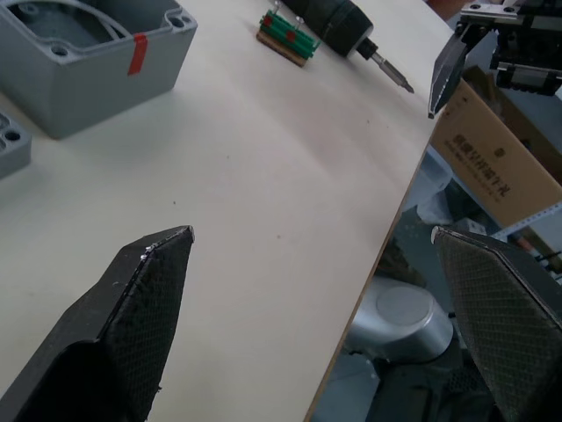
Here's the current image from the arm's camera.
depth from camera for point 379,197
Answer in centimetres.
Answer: 25.1 cm from the camera.
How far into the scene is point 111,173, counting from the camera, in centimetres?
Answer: It's roughly 15.2 cm from the lens.
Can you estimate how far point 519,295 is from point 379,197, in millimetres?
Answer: 189 mm or so.
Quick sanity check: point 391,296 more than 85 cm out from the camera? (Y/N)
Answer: N
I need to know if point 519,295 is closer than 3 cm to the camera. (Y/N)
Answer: N
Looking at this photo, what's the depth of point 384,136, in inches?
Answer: Maybe 11.8 in.
